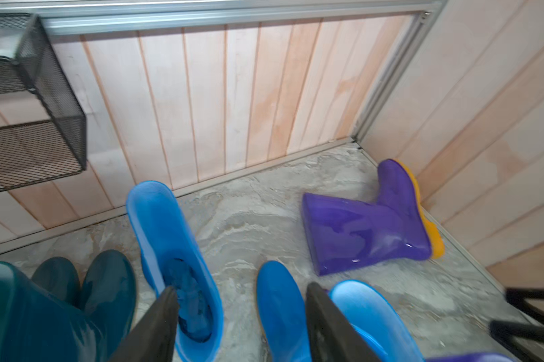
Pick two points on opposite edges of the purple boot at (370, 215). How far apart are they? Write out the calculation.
Physical span ≈ 26.9 cm
Opposite edges: (305, 228), (420, 206)
Span in pixels = √((420 − 305)² + (228 − 206)²) = 117 px
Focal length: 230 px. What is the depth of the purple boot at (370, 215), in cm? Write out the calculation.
Distance from the camera = focal length × physical span / span in pixels = 230 × 26.9 / 117 = 52.9 cm
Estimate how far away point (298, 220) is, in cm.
53.7
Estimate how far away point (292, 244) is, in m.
0.499
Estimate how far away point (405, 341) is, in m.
0.175
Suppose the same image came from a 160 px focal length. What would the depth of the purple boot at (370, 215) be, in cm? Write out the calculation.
Distance from the camera = focal length × physical span / span in pixels = 160 × 26.9 / 117 = 36.8 cm
